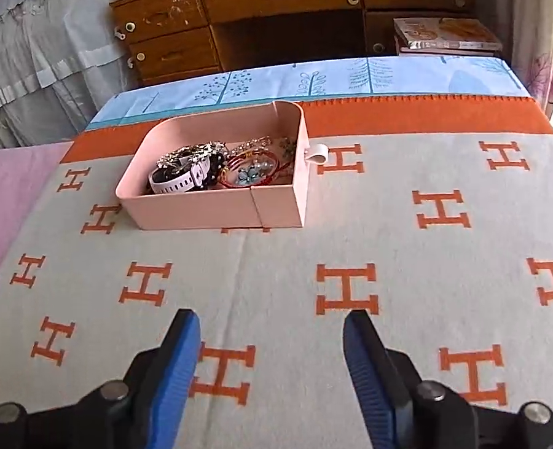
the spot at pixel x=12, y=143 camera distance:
1452 mm
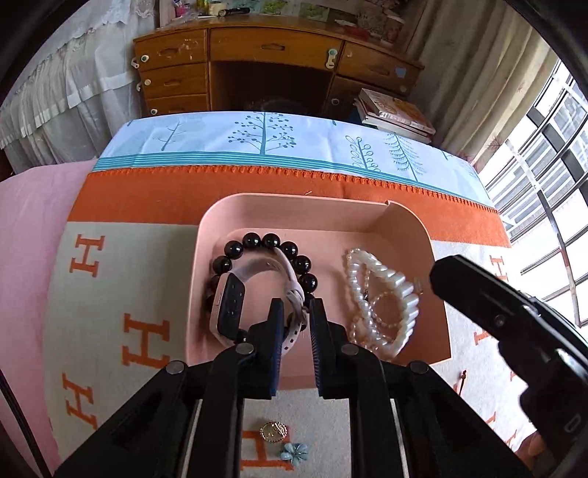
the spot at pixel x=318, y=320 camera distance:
96 mm
